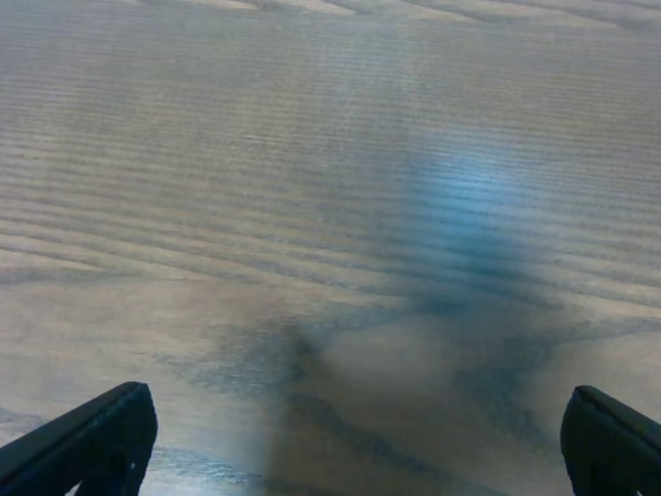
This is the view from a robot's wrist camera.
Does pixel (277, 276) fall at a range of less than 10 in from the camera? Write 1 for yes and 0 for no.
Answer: 1
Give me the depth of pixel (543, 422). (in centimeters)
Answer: 16.4 cm.
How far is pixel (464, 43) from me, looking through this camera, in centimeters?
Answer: 25.3 cm.
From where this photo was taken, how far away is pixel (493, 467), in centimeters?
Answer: 15.9 cm.
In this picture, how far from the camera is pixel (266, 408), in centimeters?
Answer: 17.3 cm.
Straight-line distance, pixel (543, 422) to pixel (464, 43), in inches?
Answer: 8.1 in.
